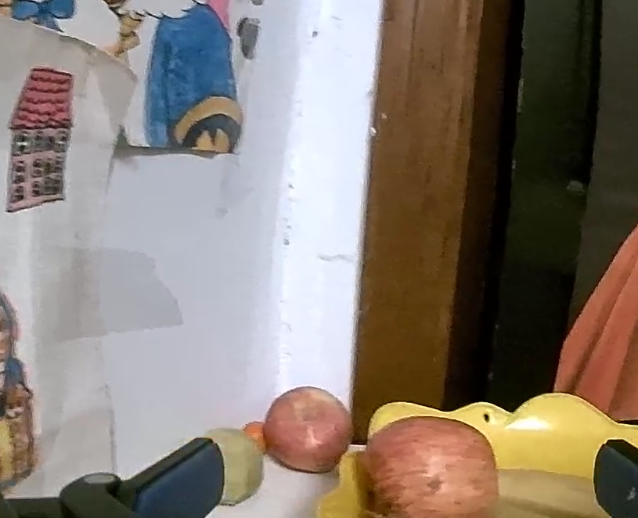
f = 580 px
Of the spot at <464, 433> and the spot at <531, 214>, the camera is farther from the spot at <531, 214>.
The z-distance from the camera to the spot at <424, 174> is 441 mm.
In the real scene, the spot at <275, 252> and the spot at <464, 433> are separated by 276 mm, point to point.
The z-distance from the camera to the spot at <275, 252> is 475 mm.
In this image, the depth of the spot at <373, 343> is roughly 471 mm.
Out of the spot at <218, 380> and the spot at <356, 390>, closest to the camera is the spot at <218, 380>.
